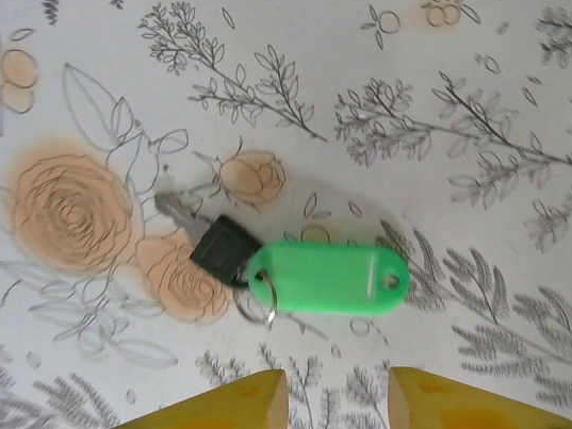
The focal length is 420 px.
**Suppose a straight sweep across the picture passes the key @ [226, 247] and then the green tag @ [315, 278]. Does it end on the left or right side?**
Right.

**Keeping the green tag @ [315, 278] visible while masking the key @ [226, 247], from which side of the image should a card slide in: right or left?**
Left.

